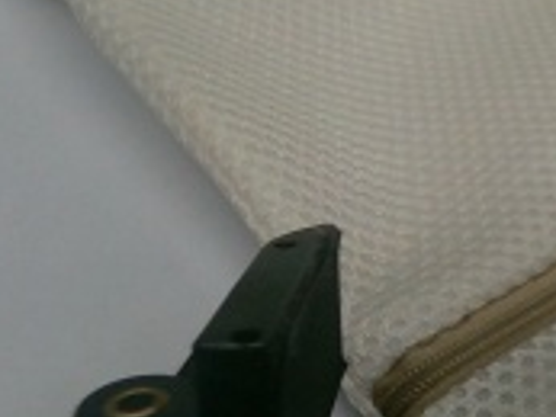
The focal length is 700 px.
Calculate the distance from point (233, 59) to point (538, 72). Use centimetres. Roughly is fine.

That's roughly 8 centimetres.

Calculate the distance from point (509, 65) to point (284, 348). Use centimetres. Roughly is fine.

That's roughly 14 centimetres.

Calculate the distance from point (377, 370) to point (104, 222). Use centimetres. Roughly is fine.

That's roughly 8 centimetres.

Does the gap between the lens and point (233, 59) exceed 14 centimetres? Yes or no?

yes

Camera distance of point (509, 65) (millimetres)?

Approximately 181 millimetres.

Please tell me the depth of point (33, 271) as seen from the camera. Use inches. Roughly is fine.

The depth is 6 inches.

